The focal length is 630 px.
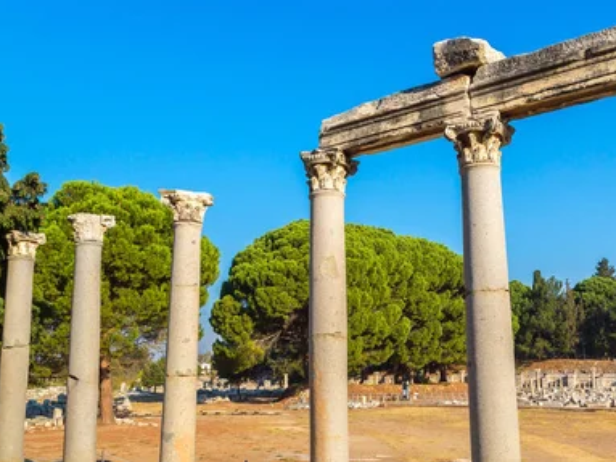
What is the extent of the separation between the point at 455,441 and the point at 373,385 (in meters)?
24.2

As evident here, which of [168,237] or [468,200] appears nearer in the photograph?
[468,200]

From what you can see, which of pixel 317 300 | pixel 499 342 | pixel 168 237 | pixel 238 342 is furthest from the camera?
pixel 238 342

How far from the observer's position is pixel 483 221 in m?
8.72

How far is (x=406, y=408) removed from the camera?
122ft

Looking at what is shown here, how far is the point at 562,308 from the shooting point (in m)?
69.5

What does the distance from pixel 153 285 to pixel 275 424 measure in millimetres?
9073

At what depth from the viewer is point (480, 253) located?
8648mm

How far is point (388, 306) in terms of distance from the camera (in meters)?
40.7

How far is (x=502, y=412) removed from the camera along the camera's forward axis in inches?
319

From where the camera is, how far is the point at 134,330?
93.8ft

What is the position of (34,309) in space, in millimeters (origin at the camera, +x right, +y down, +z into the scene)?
(-7487, 2183, 18004)

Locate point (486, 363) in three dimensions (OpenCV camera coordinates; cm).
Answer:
(239, 176, 829)

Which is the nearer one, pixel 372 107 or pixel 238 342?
pixel 372 107

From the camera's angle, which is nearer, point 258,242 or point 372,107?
point 372,107

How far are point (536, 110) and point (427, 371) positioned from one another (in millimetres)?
44957

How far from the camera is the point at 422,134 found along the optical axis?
10018mm

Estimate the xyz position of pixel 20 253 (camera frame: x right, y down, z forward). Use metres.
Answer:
(-6.64, 0.53, 15.23)

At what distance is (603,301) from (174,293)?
7029cm

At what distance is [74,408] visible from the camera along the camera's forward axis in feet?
42.9

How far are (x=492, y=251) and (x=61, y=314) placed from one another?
68.9 feet

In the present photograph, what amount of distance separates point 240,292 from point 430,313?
43.7 ft

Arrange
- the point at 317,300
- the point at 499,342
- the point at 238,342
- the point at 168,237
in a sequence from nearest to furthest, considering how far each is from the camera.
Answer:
the point at 499,342 < the point at 317,300 < the point at 168,237 < the point at 238,342
